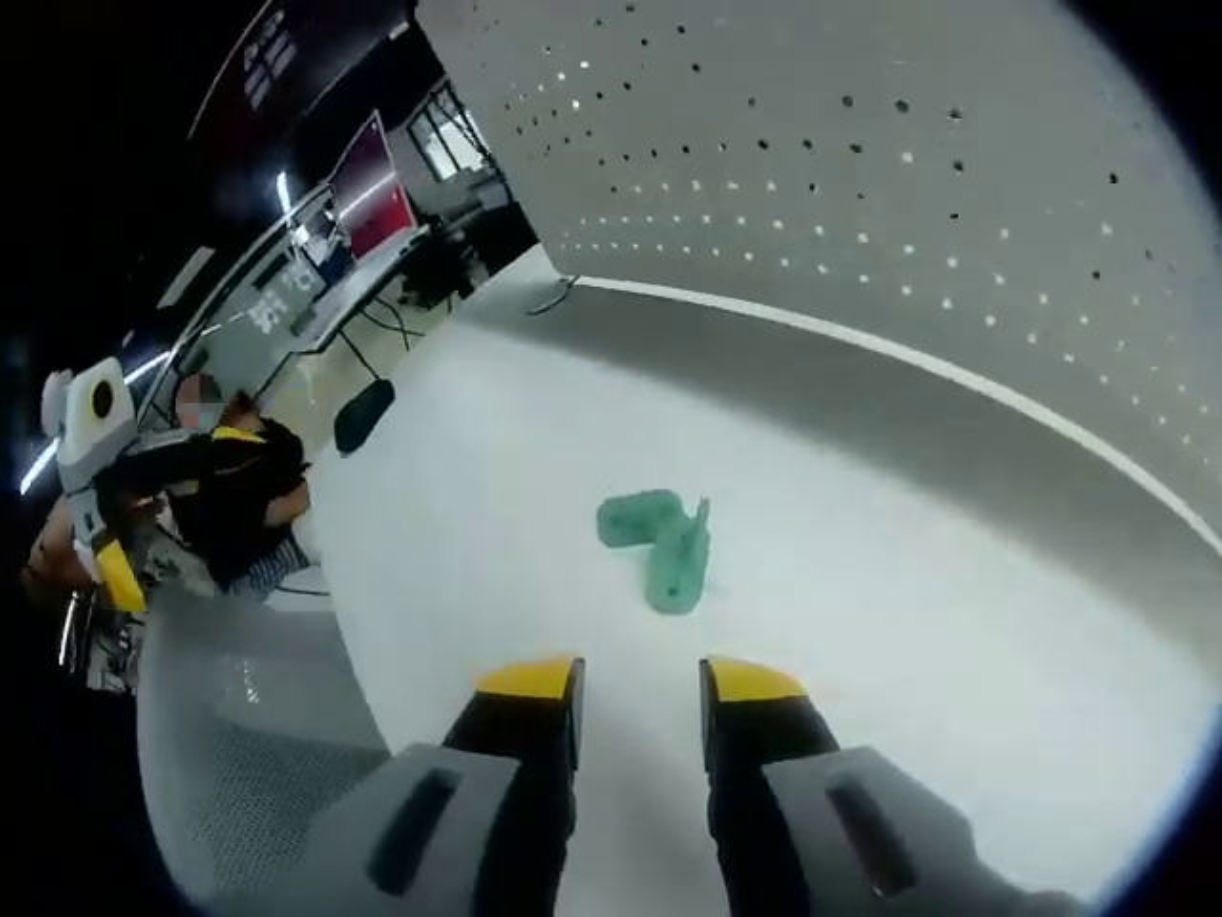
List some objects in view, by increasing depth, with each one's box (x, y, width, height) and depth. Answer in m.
green plastic part: [645, 499, 65, 116]; 0.177 m
green plastic part: [596, 489, 89, 59]; 0.199 m
red monitor: [330, 113, 86, 145]; 0.490 m

